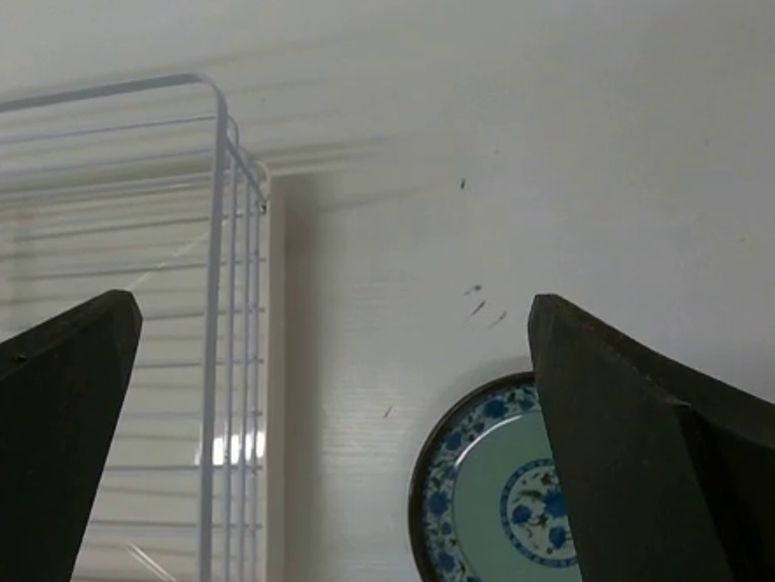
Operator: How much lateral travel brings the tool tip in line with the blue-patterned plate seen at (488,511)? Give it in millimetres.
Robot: 77mm to the right
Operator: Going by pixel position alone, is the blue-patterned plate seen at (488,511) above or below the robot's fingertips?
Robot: below
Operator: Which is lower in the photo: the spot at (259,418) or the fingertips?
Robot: the spot at (259,418)
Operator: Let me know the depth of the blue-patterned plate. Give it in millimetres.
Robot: 372mm
